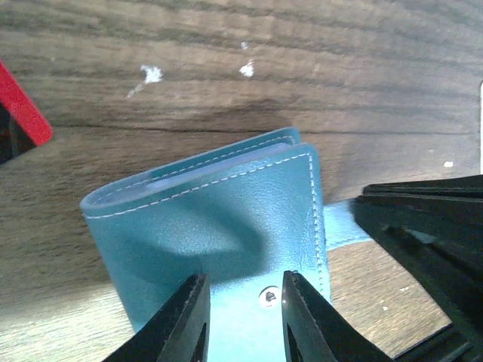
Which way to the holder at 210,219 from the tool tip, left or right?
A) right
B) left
B) left
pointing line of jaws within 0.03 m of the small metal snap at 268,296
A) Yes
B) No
A) Yes
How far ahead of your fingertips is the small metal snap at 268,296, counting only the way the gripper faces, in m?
0.008 m
